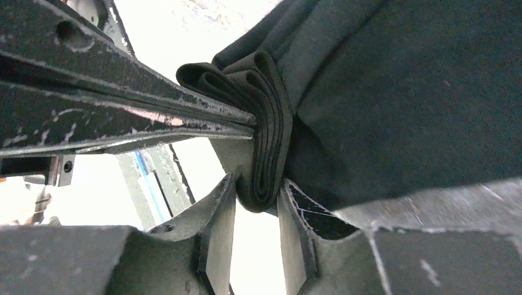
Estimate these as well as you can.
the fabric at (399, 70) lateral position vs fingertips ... 6 centimeters to the right
